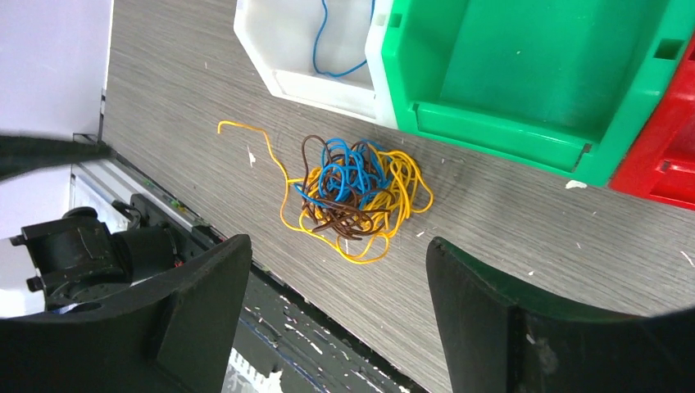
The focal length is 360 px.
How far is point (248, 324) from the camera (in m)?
0.393
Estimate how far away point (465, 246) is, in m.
0.254
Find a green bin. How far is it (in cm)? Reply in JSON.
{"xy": [529, 79], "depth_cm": 21.7}
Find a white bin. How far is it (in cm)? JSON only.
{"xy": [276, 24], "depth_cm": 26.0}
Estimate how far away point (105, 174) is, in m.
0.547
